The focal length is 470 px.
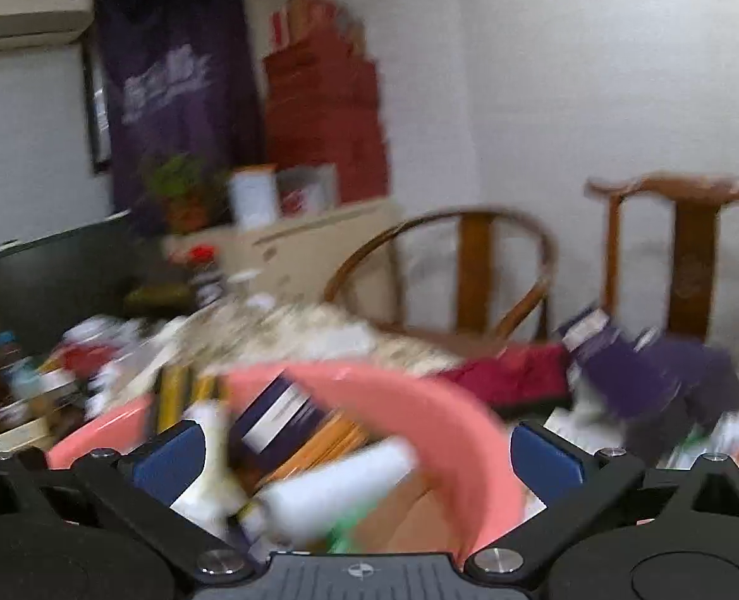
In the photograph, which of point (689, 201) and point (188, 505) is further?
point (689, 201)

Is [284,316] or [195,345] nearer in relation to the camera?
[195,345]

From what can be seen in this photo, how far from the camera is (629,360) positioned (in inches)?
14.70

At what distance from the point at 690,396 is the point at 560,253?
3.676 feet

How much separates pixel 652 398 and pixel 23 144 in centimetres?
177.8

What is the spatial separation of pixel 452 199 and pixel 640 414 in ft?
4.350

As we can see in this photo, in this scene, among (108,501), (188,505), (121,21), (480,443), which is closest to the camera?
(108,501)

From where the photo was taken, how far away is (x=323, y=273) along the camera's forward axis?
1.389m

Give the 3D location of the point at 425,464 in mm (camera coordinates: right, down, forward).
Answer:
(45, 130, 357)

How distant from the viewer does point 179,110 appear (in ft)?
5.117

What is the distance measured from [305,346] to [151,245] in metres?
0.872

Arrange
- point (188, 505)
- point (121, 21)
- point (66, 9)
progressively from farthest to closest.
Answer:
1. point (121, 21)
2. point (66, 9)
3. point (188, 505)

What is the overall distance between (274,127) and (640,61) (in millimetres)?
1161

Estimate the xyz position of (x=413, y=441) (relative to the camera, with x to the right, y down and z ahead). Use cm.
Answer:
(3.6, 11.5, 37.2)

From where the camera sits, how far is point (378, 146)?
162.5 cm

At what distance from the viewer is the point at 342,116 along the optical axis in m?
1.454

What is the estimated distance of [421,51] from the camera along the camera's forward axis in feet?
4.804

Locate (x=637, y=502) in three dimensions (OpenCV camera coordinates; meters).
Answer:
(0.052, 0.038, 0.074)

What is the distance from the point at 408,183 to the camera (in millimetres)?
1653

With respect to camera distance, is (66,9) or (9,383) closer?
(9,383)

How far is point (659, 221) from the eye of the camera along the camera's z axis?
1148 millimetres

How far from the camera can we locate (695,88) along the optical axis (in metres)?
0.960

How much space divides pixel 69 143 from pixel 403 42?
1242 millimetres
